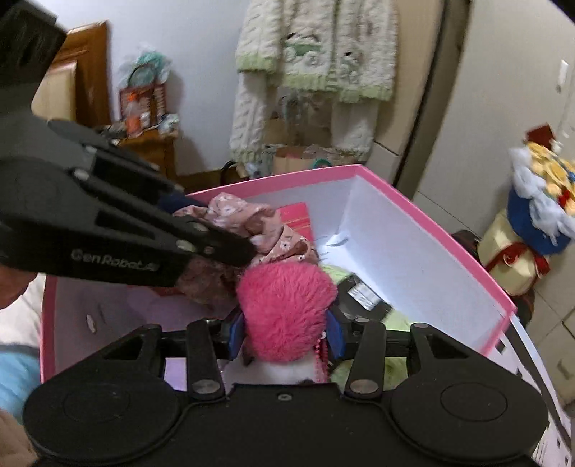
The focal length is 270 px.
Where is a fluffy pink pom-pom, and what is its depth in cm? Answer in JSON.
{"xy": [284, 299], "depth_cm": 12.9}
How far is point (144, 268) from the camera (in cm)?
9.0
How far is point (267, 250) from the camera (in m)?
0.159
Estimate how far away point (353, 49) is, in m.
0.700
